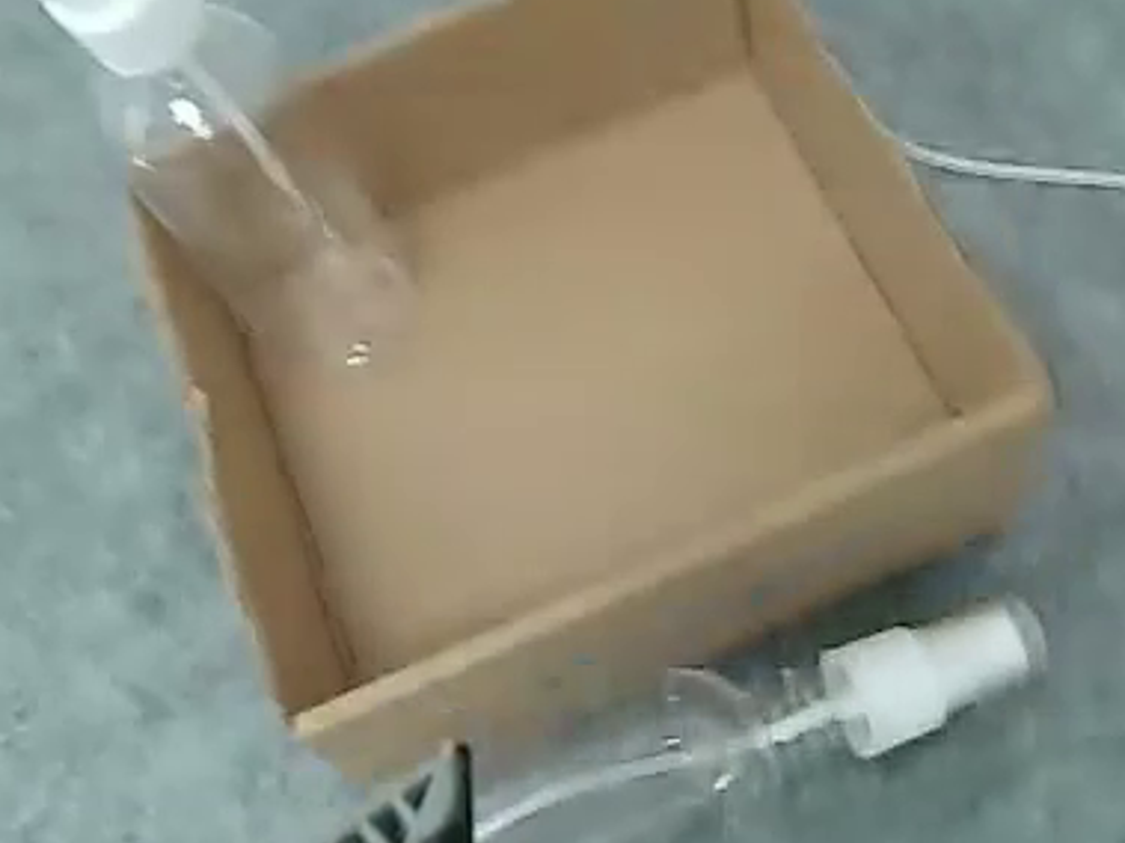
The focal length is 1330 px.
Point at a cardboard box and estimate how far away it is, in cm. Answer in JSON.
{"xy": [710, 384], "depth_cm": 32.2}
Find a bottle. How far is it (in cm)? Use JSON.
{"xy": [295, 250], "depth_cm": 31.2}
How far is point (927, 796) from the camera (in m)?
0.279
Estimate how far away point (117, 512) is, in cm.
34.1
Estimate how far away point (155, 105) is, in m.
0.260
